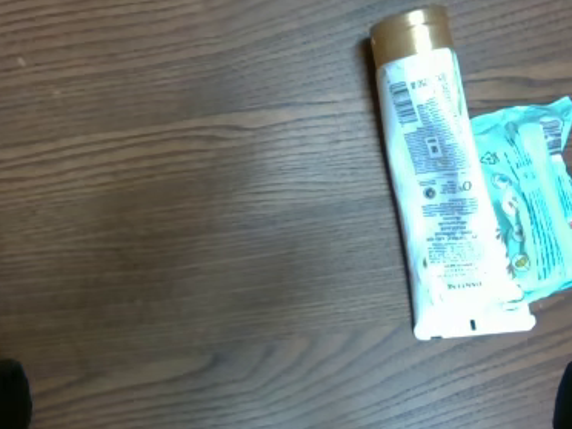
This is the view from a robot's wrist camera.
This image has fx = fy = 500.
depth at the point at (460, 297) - 32.3cm.
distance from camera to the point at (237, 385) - 35.3cm.
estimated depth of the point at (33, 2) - 32.6cm.
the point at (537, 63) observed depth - 34.0cm.
